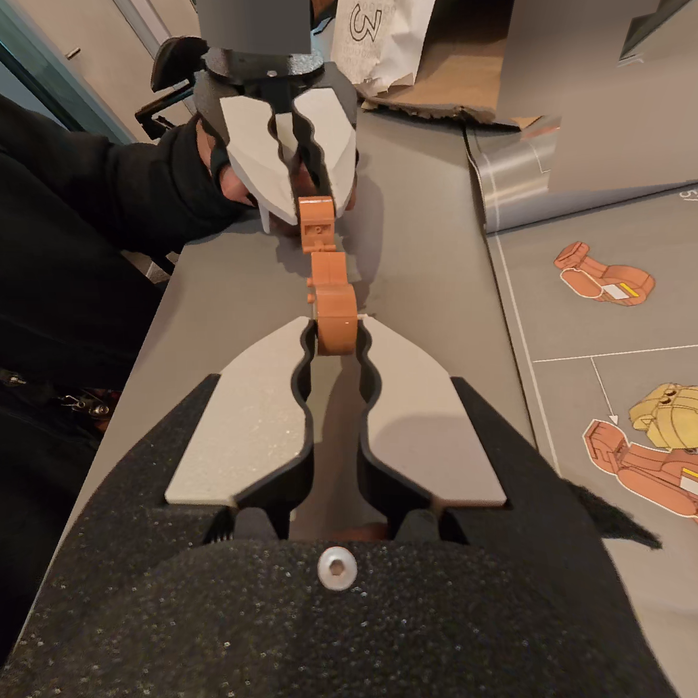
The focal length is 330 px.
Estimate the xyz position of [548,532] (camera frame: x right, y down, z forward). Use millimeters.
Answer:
(36, 33, 60)

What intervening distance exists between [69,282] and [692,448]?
0.40 m

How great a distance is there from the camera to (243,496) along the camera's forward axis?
0.207 feet

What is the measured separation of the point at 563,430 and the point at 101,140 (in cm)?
47.9

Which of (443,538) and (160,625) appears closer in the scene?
(160,625)

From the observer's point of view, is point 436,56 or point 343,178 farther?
point 436,56

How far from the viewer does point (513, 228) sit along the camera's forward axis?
20.8cm

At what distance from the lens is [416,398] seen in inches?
3.49

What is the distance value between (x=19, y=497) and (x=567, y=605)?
305 millimetres

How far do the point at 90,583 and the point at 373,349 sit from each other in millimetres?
83

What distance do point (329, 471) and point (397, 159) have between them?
27.3cm

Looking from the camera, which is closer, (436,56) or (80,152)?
(80,152)

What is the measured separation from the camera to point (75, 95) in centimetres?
191.3

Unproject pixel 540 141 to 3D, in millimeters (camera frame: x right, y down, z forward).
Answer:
(113, -123, 195)

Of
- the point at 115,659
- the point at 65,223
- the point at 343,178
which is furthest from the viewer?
the point at 65,223

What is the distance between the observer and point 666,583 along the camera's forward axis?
0.12 meters

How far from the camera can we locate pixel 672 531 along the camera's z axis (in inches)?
4.80

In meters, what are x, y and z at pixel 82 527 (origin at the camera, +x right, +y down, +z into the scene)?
(-0.047, 0.032, 0.056)

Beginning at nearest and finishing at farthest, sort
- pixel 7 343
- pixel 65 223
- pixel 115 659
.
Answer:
pixel 115 659
pixel 7 343
pixel 65 223

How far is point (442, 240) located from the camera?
23.1cm

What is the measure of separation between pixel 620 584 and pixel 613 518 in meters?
0.10

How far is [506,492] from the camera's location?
0.07 meters

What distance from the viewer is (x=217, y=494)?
0.206 feet
